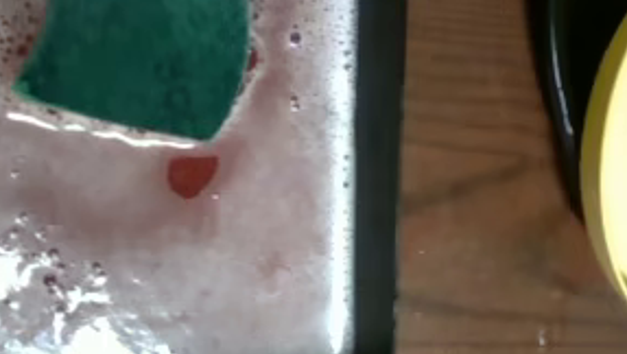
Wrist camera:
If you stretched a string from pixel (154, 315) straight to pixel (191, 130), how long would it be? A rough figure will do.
3 in

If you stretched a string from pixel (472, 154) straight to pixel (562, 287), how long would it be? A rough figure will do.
3 in

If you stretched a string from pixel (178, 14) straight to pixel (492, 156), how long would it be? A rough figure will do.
6 in

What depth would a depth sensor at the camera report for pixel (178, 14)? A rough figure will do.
9 in

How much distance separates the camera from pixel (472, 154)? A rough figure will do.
12 in

